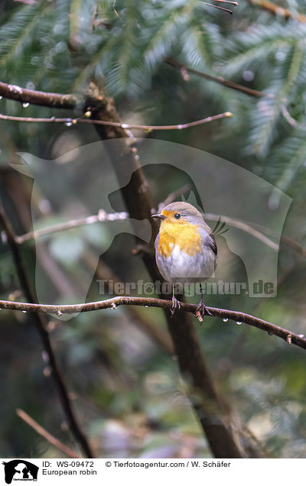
Find the distance between the tree branch at <216, 79> and the camera. In cm, please. Return JSON.
Answer: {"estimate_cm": 83.6}
Which is closest to the camera between point <6, 1> and the bird at <185, 248>? Return JSON.
Answer: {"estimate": "bird at <185, 248>"}
What's the distance to the bare branch at <73, 225> from the camera position, in cm? Return JSON.
Answer: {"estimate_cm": 88.8}
Point <158, 10> closer than 200 centimetres to the lens? Return JSON.
Answer: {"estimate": true}
Report the depth value at point <301, 90>. In cm, please. Return JSON.
Answer: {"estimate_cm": 83.5}
From the camera, how far is point <301, 61>, in cm? Return JSON.
Answer: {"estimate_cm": 83.4}
